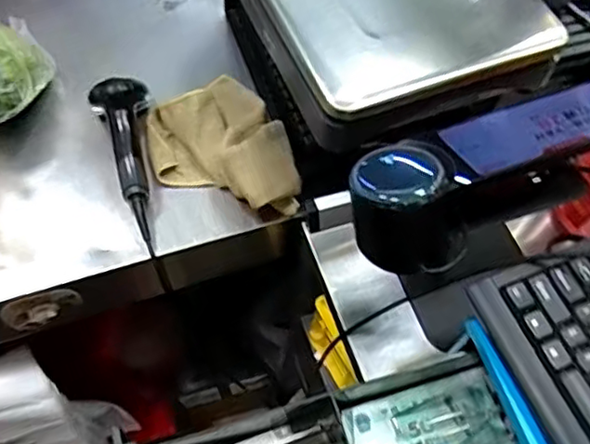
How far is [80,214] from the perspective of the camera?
683 millimetres

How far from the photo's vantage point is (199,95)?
698 mm

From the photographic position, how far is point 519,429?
17.77 inches

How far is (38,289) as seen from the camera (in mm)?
632

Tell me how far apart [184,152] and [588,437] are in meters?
0.480

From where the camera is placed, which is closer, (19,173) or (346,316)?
(346,316)

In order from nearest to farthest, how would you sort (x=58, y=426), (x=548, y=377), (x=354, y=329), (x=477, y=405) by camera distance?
1. (x=548, y=377)
2. (x=477, y=405)
3. (x=354, y=329)
4. (x=58, y=426)

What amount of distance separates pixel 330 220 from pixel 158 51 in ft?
1.421

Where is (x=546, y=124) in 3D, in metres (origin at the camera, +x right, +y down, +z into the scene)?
(0.202, -0.078, 0.501)

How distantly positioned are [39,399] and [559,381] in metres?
0.604

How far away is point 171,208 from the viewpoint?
0.676 m

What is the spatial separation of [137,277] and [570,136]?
0.442 meters

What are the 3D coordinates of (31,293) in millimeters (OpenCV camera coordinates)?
(-263, 71, 629)

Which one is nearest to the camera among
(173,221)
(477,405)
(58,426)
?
(477,405)

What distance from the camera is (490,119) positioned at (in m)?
0.509

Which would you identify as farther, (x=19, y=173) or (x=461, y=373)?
(x=19, y=173)

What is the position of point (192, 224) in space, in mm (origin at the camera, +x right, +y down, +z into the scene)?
(-108, 3, 666)

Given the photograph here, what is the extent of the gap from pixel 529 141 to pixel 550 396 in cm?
19.1

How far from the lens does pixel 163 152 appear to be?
0.698 metres

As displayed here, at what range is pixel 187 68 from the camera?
91.0cm

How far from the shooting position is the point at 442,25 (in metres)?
0.769

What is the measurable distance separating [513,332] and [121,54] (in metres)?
0.690

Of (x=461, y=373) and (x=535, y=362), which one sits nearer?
(x=535, y=362)
